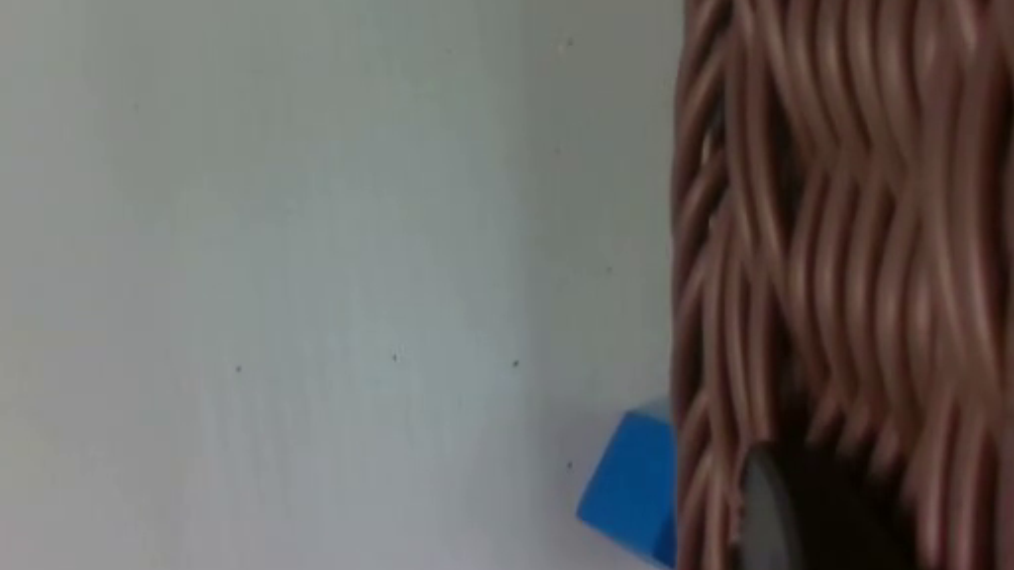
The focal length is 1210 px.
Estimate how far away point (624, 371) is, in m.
0.28
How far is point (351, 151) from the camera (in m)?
0.25
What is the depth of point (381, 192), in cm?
25.3
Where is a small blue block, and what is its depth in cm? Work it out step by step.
Location: (626, 503)
Edge pixels: (625, 414), (625, 547)
Apparent span = 547 - 414 = 133 px
Real span ≈ 3.0 cm
Distance from the camera = focal length · real span / apparent span = 1210 · 3.0 / 133 = 27.3 cm
